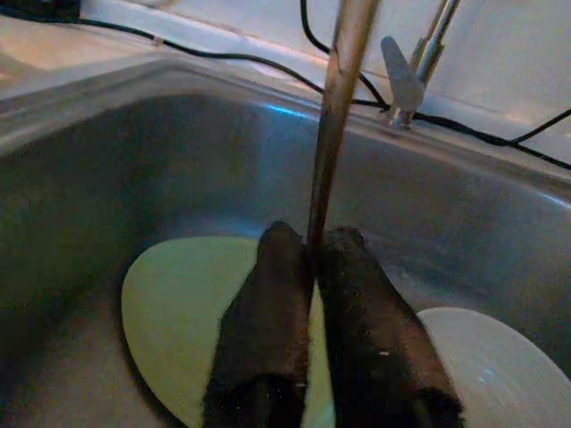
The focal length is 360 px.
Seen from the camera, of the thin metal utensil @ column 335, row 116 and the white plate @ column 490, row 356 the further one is the white plate.
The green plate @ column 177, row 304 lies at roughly 30.3 centimeters from the camera.
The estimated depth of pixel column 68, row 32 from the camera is 38.1 centimeters.
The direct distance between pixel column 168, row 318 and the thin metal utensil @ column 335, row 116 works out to 26.6 centimeters.
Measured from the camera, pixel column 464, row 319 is 33.1 centimeters away.
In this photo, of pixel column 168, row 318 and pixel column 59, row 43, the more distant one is pixel column 59, row 43.
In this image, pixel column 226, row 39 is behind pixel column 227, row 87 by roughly 6.5 centimeters.
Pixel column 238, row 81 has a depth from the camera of 37.6 centimeters.
